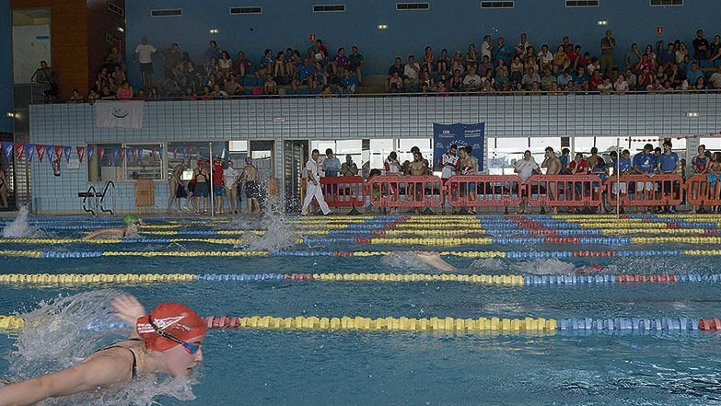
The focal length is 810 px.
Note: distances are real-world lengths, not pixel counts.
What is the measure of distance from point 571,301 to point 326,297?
181 centimetres

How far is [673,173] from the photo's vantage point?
16.0 m

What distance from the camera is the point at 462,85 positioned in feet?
64.7

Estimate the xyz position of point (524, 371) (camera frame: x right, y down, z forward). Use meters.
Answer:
(0.79, 0.81, 3.84)

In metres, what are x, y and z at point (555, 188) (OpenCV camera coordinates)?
(4.04, -0.31, 16.63)

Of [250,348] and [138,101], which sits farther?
[138,101]

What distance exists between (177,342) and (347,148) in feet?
57.3

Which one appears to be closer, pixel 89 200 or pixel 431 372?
pixel 431 372

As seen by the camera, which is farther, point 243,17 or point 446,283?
point 243,17

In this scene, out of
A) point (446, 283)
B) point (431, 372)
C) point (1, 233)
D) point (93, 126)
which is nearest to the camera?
point (431, 372)

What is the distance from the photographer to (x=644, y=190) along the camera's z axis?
16248 millimetres

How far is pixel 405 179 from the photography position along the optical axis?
1697cm

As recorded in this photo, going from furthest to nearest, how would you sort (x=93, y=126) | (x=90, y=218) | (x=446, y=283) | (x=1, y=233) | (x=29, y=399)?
(x=93, y=126)
(x=90, y=218)
(x=1, y=233)
(x=446, y=283)
(x=29, y=399)

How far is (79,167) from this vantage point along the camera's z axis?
20.7 meters

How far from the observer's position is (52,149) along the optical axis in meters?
19.4

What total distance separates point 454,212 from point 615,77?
5619mm

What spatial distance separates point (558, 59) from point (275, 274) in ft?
47.1

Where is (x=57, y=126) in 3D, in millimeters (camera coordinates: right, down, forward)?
(-7439, -1864, 20662)

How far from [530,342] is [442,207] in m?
12.5

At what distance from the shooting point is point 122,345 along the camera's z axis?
10.6 ft

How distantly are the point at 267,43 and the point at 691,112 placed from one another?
10.9 meters

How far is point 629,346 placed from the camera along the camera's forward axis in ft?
14.2

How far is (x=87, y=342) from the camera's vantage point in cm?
475
